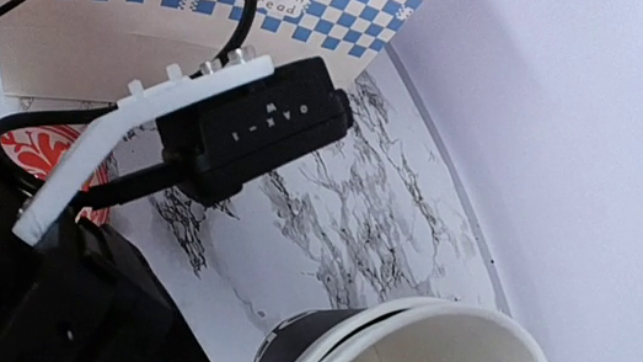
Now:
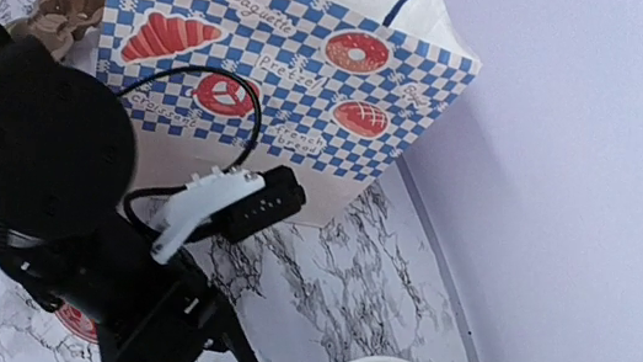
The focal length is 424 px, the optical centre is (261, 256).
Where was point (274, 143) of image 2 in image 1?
[237, 2]
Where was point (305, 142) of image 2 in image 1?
out of view
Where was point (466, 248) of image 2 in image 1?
[484, 158]
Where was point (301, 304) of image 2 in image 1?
[288, 226]
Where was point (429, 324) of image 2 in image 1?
[449, 250]
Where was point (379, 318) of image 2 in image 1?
[388, 242]
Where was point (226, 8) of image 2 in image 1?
out of view
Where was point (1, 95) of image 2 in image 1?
moved
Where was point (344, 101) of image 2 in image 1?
out of view
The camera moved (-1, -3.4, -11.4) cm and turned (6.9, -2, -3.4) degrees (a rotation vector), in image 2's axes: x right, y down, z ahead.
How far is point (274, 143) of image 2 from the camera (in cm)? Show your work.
In image 1: (237, 2)
Lens distortion: too large to triangulate
Depth by eye ≈ 37.7 cm
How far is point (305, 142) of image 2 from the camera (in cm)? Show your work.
In image 1: out of view, so can't triangulate
Depth by eye ≈ 37.4 cm
